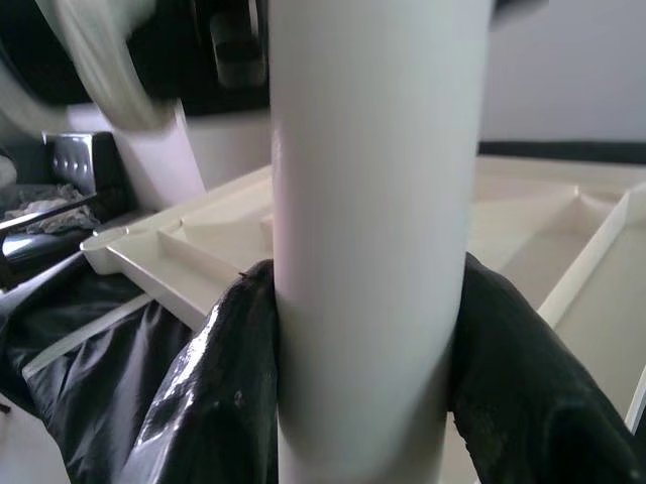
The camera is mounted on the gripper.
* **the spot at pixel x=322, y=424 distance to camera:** 7.1 cm
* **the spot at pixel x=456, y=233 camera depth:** 6.3 cm
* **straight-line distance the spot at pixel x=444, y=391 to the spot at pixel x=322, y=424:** 2.3 cm
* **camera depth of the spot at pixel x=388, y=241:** 6.3 cm
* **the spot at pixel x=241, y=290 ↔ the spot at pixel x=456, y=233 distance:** 3.8 cm
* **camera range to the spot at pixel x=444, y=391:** 7.3 cm
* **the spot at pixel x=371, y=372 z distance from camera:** 6.8 cm
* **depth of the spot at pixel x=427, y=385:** 7.1 cm
